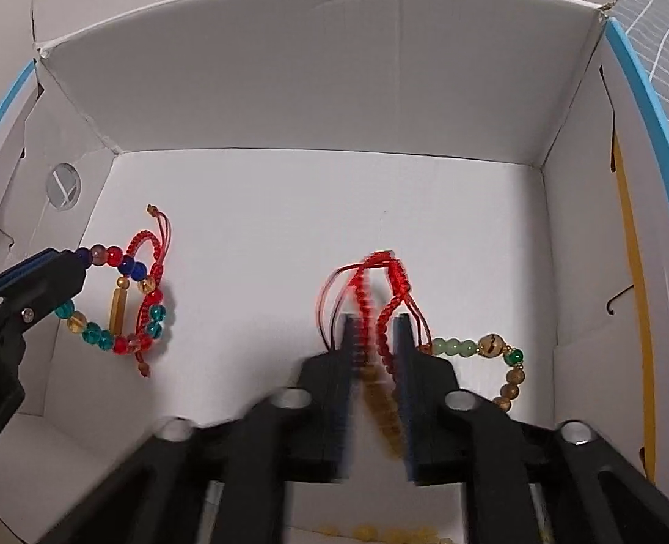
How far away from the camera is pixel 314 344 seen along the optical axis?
19.2cm

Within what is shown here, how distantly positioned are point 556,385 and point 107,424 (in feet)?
0.851

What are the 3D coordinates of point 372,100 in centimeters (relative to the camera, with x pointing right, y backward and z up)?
(1.9, -18.7, 9.2)

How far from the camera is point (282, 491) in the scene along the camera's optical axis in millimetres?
57

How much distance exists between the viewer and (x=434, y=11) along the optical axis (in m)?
0.128

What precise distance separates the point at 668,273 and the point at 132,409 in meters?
0.260

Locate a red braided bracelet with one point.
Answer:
(379,301)

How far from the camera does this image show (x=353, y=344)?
0.339 ft

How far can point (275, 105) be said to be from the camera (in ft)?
0.664

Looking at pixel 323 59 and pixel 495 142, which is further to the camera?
pixel 495 142

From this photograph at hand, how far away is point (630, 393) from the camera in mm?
93

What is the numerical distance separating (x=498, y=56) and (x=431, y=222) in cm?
9.8

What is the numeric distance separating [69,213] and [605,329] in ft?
1.092

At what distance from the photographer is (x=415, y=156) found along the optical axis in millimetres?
224

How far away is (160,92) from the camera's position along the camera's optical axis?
0.200m

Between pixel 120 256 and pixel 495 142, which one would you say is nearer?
pixel 120 256

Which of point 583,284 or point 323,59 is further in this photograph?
point 323,59

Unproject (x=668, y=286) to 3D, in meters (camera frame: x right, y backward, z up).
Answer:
(0.095, -0.077, -0.007)
